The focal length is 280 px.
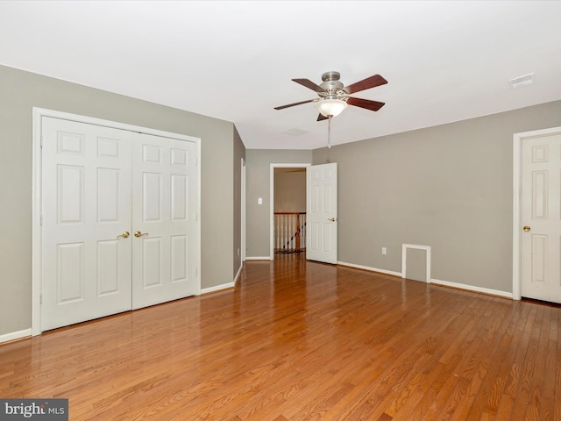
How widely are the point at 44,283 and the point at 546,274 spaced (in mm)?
5890

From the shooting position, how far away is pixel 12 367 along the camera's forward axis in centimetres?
217

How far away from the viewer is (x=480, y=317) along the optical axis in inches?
124

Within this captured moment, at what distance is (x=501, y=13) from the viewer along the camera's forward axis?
6.14 feet

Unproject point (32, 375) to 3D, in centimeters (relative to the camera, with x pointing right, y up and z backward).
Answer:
(-185, -124, -207)

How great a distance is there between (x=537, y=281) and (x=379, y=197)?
2509mm

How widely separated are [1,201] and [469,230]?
5.67 m

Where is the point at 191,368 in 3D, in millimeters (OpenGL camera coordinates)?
(-704, -1252, -2188)

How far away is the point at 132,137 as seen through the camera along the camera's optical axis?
331 centimetres

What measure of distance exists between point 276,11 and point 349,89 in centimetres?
86

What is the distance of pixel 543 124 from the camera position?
3529mm

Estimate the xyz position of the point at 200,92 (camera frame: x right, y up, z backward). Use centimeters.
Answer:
(-91, 134, -315)

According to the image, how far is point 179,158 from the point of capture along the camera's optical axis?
371 cm

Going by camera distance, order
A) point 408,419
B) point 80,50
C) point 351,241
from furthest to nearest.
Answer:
1. point 351,241
2. point 80,50
3. point 408,419

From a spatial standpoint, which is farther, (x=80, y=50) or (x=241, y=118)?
(x=241, y=118)

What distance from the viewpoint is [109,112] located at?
10.3 feet

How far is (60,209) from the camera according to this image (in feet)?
9.37

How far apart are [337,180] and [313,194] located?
2.10 ft

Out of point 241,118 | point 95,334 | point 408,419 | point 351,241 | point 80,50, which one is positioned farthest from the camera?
point 351,241

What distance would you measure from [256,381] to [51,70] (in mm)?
3357

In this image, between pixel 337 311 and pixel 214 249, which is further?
pixel 214 249

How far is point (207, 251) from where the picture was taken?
405 cm

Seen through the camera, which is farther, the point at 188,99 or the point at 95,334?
the point at 188,99
